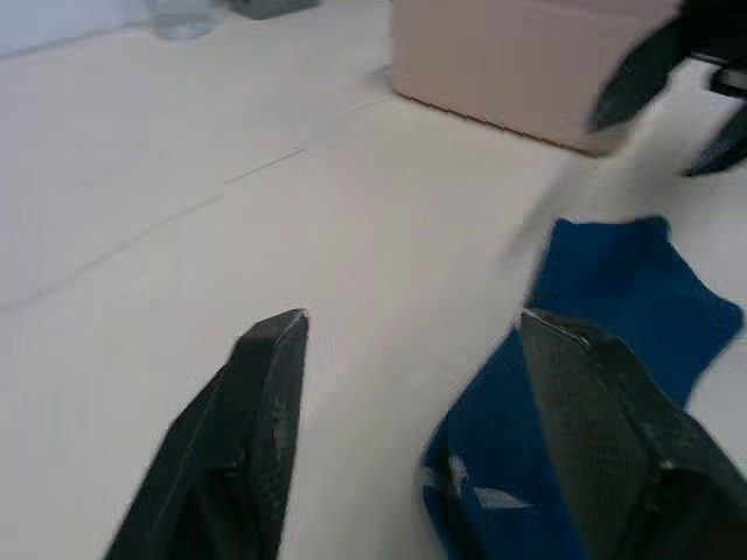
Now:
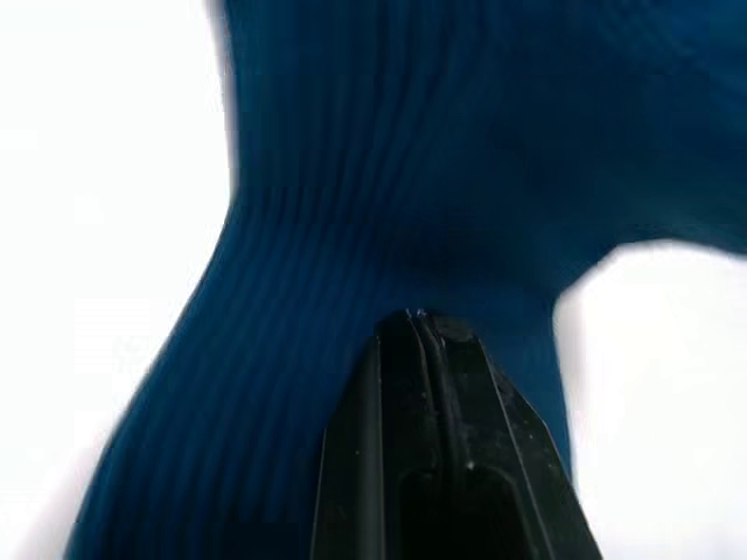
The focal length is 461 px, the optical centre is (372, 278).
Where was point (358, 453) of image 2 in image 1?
on the gripper
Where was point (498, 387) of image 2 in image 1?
on the gripper
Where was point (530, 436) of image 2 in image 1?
on the gripper
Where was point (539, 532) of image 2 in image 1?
on the gripper
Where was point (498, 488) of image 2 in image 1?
on the gripper
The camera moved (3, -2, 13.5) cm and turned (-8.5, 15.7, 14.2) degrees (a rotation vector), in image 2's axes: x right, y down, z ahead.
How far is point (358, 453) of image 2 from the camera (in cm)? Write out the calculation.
Same point in image 1: it moves with the camera, so can't triangulate
Estimated depth ≈ 5.8 cm
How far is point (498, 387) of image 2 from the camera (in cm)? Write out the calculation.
Same point in image 1: it moves with the camera, so can't triangulate
Estimated depth ≈ 6.7 cm
